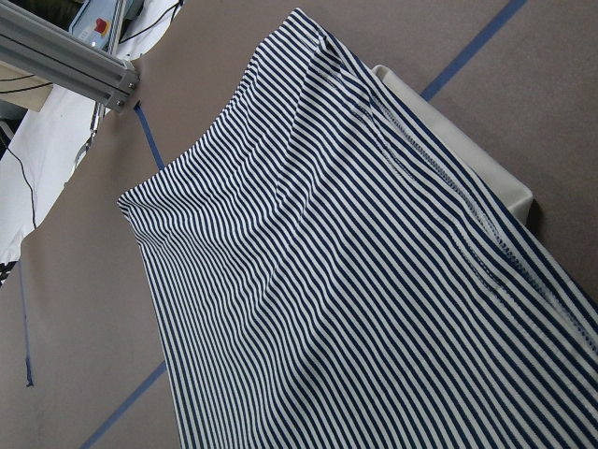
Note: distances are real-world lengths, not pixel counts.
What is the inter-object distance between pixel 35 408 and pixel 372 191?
1.972ft

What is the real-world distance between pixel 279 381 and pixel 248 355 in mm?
45

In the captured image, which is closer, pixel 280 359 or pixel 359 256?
pixel 359 256

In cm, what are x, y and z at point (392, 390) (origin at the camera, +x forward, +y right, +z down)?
(28.3, 6.1, 10.9)

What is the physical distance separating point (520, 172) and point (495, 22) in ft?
0.364

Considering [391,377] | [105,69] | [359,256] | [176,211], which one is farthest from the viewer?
[105,69]

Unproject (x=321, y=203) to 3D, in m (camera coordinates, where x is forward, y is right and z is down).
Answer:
(0.355, 0.018, -0.016)

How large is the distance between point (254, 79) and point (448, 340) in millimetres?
308

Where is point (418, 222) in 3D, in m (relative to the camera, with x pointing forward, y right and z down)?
(0.298, 0.081, -0.001)

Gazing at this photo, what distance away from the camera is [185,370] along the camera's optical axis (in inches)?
16.51

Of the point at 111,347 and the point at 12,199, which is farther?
the point at 12,199

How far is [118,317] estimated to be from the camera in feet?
1.731

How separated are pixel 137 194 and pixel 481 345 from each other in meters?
0.414

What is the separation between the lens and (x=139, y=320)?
1.628 feet

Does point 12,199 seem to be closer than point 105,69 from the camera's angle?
No

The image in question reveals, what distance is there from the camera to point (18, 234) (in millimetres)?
1124

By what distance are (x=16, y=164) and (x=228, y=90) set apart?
1.088 metres

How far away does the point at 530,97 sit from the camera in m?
0.271

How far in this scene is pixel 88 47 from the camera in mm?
560

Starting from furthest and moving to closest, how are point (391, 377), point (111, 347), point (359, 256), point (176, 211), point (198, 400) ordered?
1. point (111, 347)
2. point (176, 211)
3. point (198, 400)
4. point (359, 256)
5. point (391, 377)

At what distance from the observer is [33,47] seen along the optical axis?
0.521 metres

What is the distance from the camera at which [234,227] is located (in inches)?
16.58

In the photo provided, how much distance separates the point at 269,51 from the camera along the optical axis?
1.407 feet
